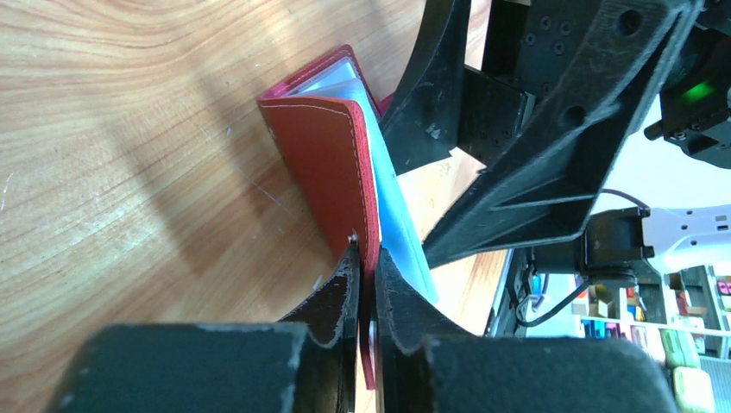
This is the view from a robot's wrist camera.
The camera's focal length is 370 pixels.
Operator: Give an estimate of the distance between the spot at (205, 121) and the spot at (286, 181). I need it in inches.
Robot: Approx. 1.8 inches
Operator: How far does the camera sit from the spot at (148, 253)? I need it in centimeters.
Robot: Approx. 12.4 centimeters
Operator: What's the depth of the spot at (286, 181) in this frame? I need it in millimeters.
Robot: Approx. 174 millimeters
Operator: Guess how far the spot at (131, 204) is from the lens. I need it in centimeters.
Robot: Approx. 12.0 centimeters
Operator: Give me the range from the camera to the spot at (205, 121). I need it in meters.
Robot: Approx. 0.143 meters
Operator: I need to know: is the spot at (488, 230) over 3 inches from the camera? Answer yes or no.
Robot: Yes
